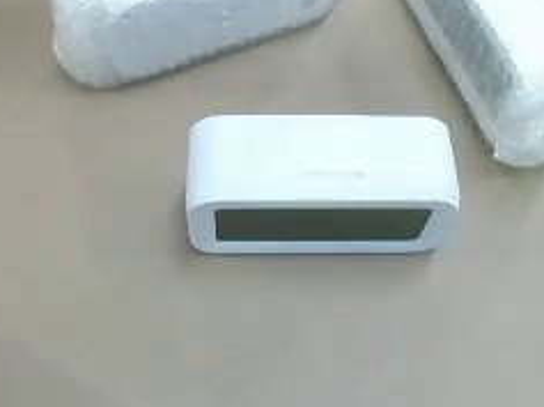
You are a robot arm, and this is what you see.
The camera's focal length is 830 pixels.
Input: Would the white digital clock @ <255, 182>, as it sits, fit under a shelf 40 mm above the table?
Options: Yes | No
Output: No
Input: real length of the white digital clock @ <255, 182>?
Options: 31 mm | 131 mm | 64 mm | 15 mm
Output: 131 mm
